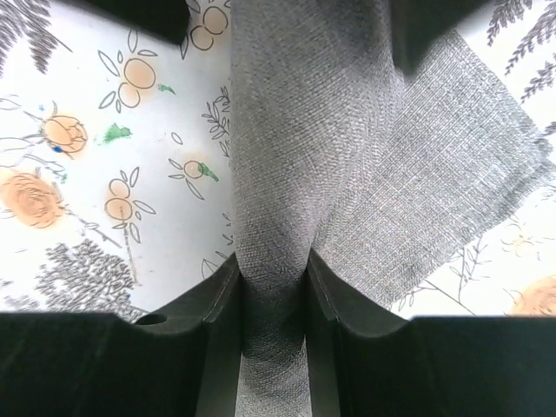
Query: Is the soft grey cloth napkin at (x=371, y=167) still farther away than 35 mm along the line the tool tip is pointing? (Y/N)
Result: N
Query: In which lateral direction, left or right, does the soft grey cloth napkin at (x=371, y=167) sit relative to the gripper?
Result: right
